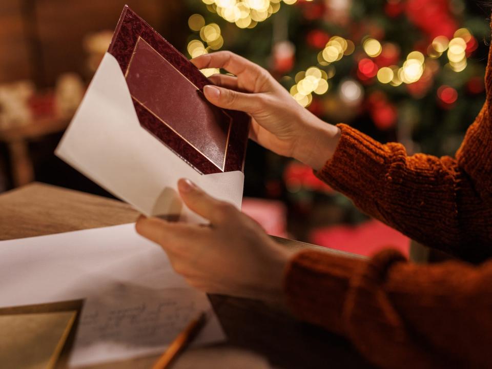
Query: How much does the white envelope located at x=134, y=152 measure along its longest side?
Result: The real-world length of the white envelope located at x=134, y=152 comes to approximately 17.0 centimetres.
